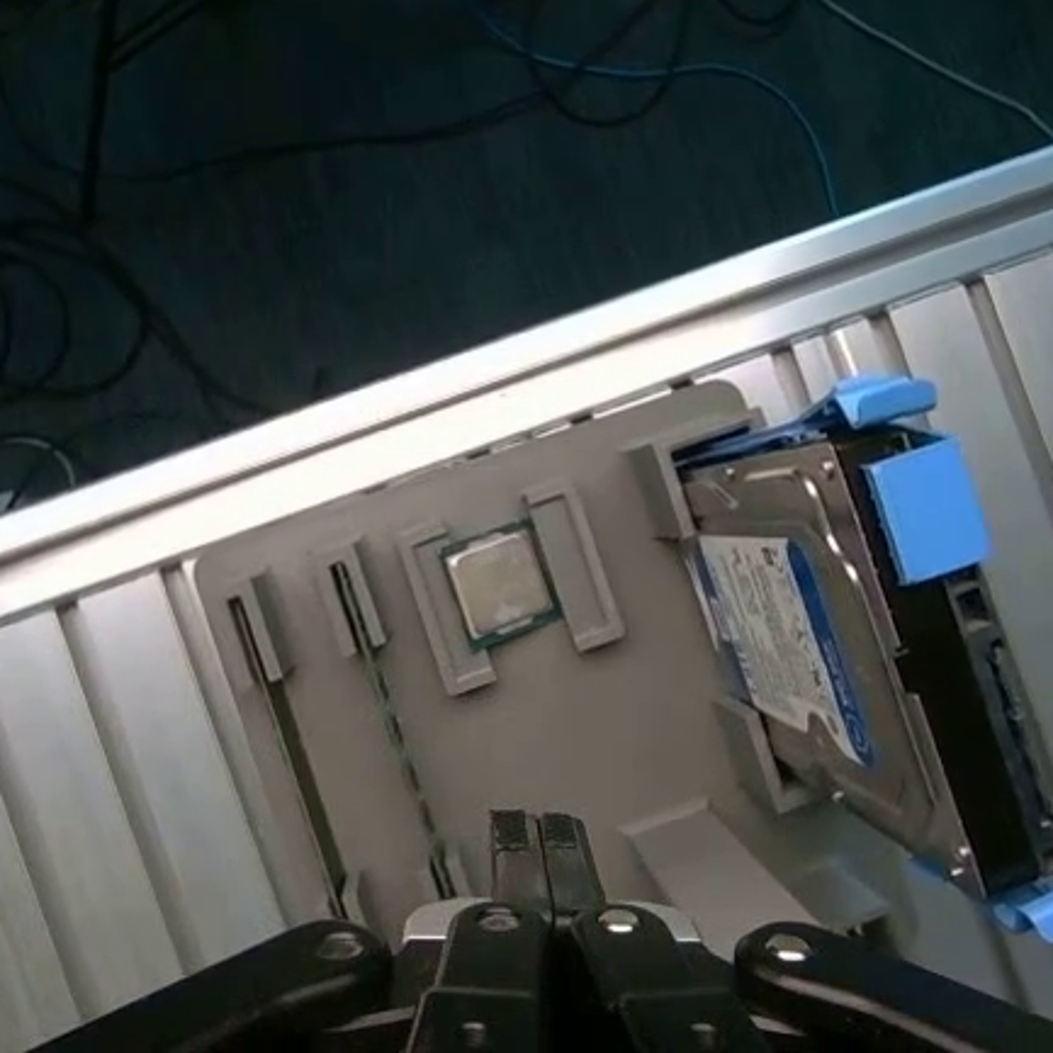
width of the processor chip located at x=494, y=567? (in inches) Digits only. 1.3
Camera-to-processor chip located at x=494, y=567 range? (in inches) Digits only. 13.2
